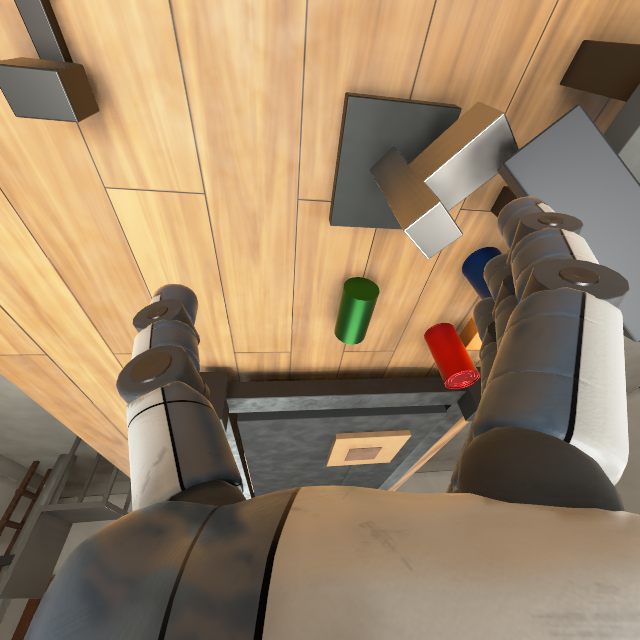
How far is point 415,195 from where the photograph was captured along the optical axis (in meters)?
0.29

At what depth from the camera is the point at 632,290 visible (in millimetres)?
241

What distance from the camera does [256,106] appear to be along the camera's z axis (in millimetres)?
341

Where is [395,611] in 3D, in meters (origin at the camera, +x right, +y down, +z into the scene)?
(0.006, 0.024, 0.024)

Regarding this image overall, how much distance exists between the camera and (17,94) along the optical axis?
10.46 inches

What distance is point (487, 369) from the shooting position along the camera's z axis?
0.11m

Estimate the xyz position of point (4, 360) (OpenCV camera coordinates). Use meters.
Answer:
(-0.678, 0.087, 0.620)

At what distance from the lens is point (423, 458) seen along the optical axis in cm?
135.5

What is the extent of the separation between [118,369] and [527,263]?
810 millimetres

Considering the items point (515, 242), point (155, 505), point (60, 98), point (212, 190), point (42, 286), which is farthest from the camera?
point (42, 286)

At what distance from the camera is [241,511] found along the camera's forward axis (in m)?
0.04

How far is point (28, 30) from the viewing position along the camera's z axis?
0.27 m

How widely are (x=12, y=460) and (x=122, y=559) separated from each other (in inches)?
168.19

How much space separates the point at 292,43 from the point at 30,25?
24.4cm

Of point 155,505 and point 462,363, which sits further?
point 462,363

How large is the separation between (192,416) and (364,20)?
40.8cm

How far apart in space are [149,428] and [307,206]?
16.25 inches

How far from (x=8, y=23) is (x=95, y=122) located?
3.49 inches

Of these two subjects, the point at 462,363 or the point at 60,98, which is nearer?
the point at 60,98

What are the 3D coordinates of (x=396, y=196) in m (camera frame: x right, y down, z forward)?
(0.082, -0.132, 0.309)

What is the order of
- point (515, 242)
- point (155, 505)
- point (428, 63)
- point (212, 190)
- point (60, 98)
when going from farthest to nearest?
1. point (212, 190)
2. point (428, 63)
3. point (60, 98)
4. point (515, 242)
5. point (155, 505)

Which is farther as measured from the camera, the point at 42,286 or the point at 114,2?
the point at 42,286

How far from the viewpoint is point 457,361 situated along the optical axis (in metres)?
0.59
